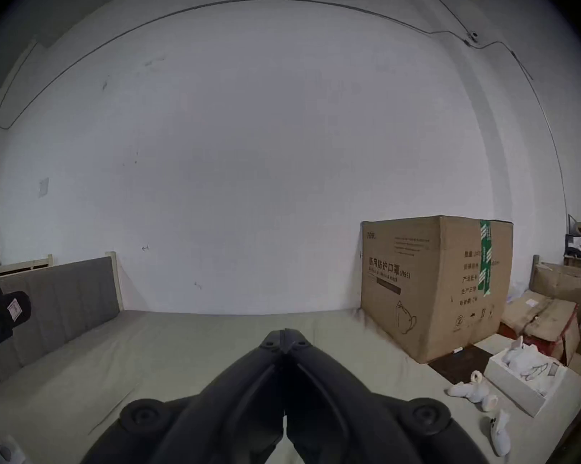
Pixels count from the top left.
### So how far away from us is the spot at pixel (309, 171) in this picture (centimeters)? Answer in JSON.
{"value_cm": 107.8}

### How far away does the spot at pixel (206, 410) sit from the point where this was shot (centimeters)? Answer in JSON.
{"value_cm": 4.3}

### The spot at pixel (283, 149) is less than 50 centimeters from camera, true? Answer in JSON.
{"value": false}

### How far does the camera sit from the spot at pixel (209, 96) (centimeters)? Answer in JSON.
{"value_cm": 102.3}

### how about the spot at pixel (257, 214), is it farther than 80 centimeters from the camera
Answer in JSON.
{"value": true}

